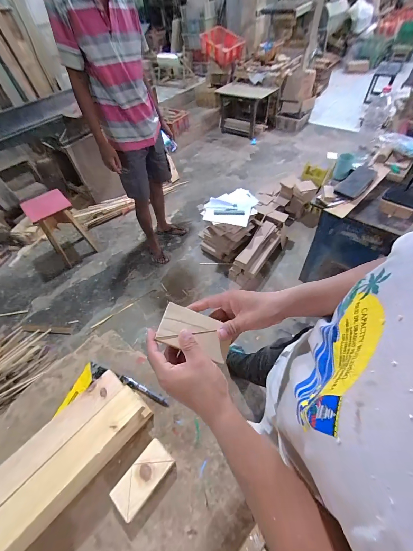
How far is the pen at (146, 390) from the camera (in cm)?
58.9
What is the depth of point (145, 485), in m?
0.467
